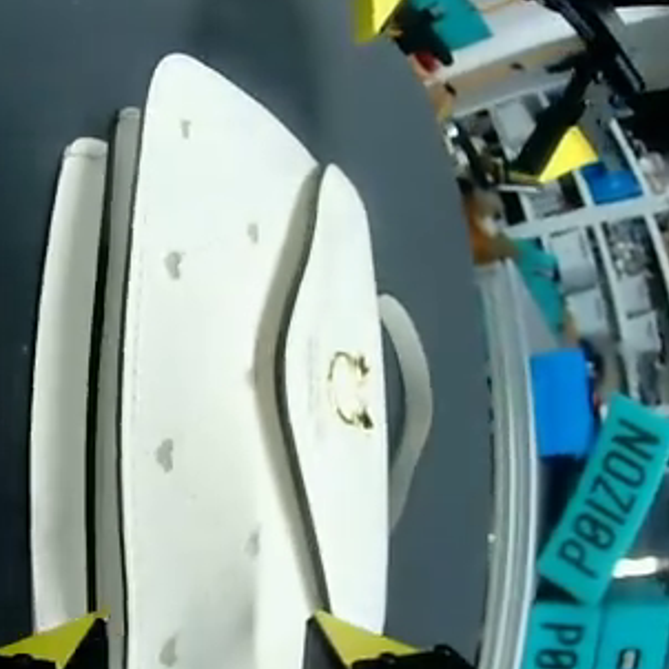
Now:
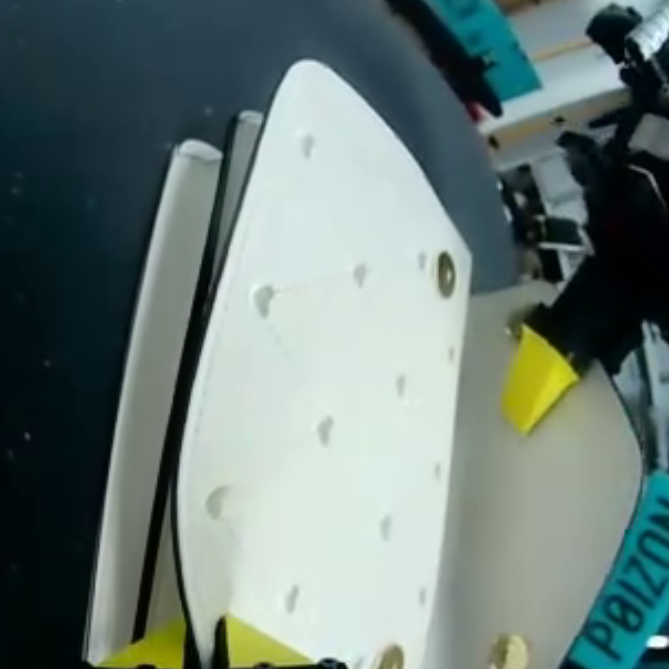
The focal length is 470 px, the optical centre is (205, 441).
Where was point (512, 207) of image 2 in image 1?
[469, 151]
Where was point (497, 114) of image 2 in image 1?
[448, 63]
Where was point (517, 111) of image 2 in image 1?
[470, 59]
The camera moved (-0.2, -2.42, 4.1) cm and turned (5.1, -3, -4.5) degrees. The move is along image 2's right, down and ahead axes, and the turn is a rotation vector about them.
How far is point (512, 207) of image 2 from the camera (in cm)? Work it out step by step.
Match in image 1: (469, 151)
Lens distortion: too large to triangulate
Depth by eye ≈ 148.2 cm
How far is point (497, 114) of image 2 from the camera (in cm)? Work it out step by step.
Match in image 1: (448, 63)
Lens distortion: too large to triangulate
Depth by eye ≈ 90.4 cm
